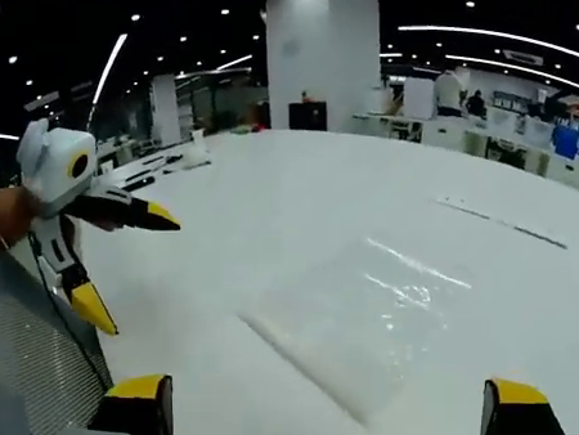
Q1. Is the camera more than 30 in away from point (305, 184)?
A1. no

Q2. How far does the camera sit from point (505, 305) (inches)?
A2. The depth is 8.8 in.

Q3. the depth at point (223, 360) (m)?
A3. Close to 0.217 m.

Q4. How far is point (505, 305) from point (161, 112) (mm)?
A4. The distance is about 5720 mm.

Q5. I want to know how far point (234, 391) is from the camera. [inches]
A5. About 7.3 in from the camera.

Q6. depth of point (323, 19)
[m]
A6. It's roughly 2.095 m from the lens.

